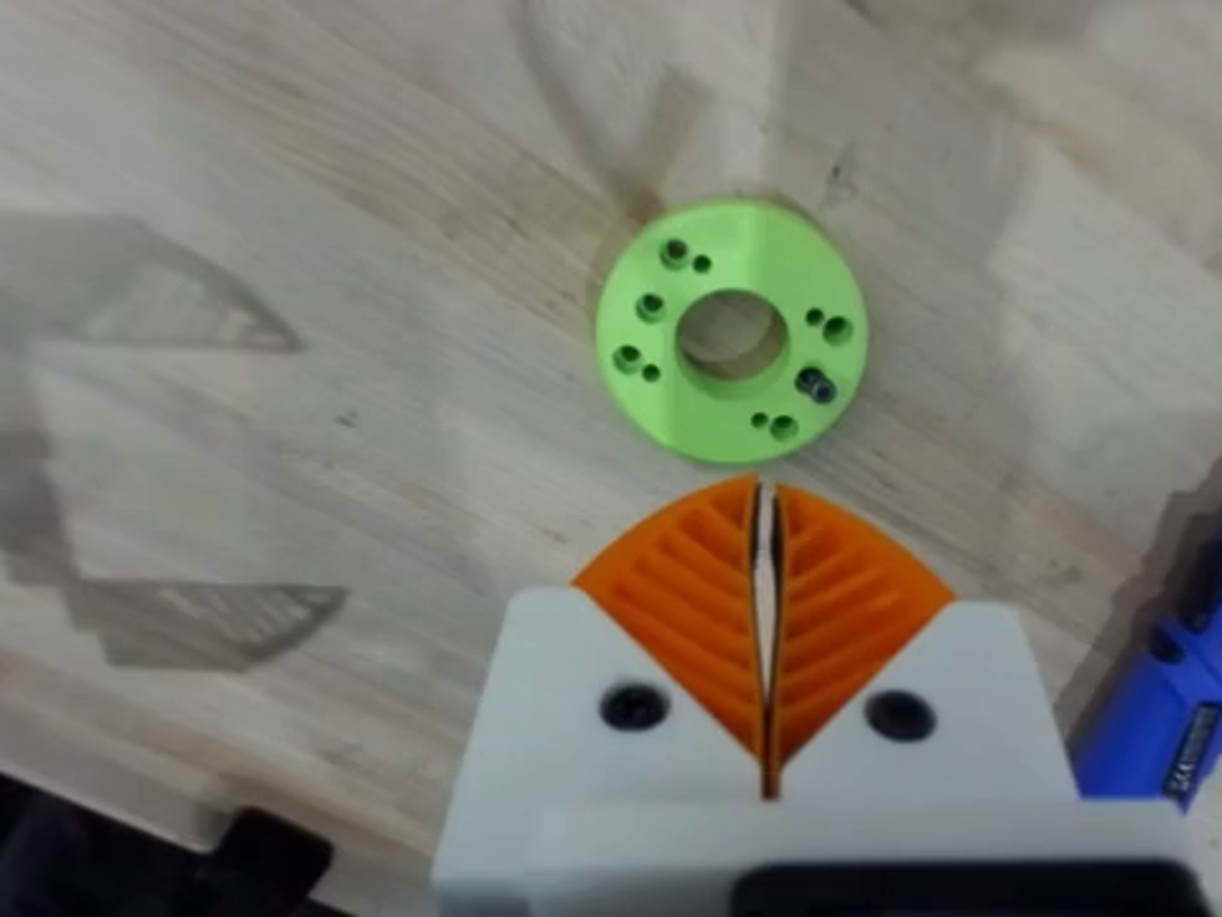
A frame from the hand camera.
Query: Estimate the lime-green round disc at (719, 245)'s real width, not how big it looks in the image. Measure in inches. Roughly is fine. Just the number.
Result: 3
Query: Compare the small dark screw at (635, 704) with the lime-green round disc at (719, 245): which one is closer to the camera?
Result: small dark screw
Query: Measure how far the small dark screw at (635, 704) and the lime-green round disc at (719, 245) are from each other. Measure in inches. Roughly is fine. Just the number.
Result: 8
